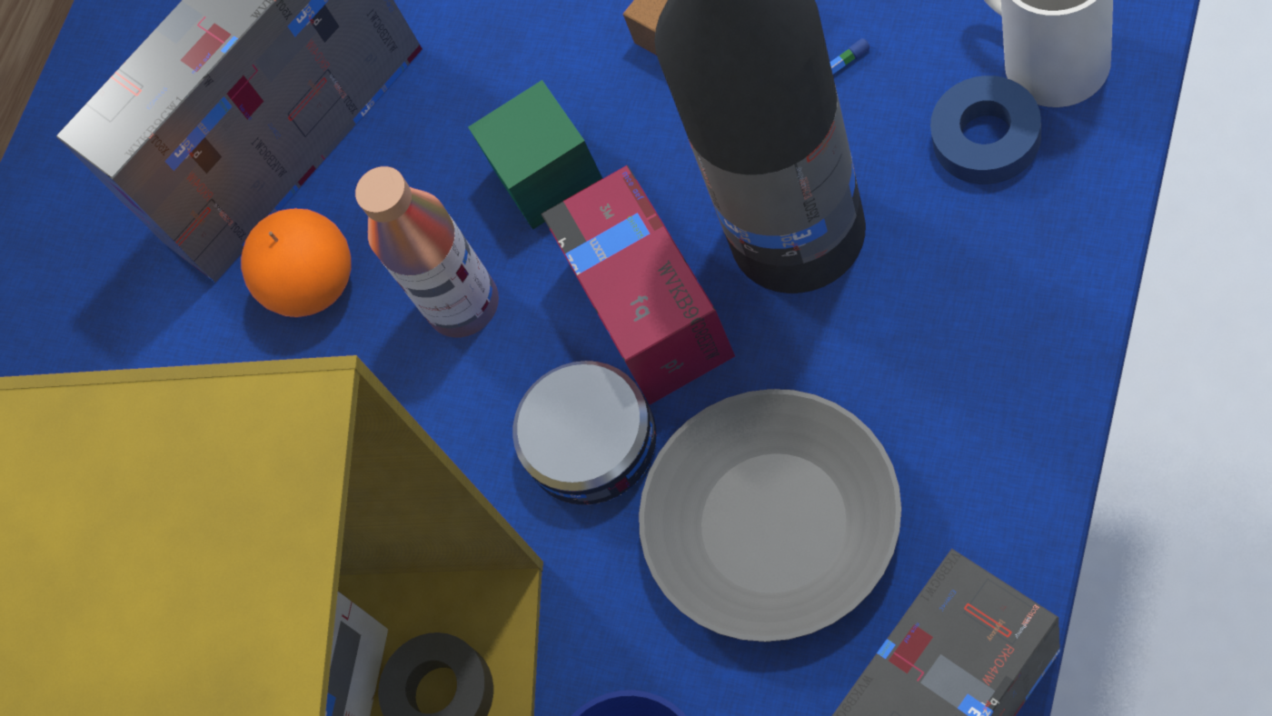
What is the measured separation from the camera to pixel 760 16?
35.47 inches

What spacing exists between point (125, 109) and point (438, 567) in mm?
346

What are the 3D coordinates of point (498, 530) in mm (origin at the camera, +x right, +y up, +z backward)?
(-79, -98, -1024)

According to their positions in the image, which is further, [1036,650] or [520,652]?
[520,652]

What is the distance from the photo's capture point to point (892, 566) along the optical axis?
3.446 feet

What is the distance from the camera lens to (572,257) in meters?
1.098

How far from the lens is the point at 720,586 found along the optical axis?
41.76 inches

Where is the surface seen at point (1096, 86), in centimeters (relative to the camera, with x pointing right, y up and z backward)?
(29.2, 17.2, -113.8)

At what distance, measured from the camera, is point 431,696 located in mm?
1074

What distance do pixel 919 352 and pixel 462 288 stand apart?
28.6 centimetres

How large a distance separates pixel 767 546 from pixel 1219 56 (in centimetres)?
132.2

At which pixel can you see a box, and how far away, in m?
(640,284), 1.080 m

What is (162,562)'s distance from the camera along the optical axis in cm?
79.4

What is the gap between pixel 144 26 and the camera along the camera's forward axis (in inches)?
52.70

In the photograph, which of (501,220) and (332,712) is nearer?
(332,712)

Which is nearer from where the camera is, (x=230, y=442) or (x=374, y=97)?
(x=230, y=442)

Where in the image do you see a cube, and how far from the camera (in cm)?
[536, 152], 115.0 cm

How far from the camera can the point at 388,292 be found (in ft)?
3.938

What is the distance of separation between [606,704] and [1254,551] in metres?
1.160
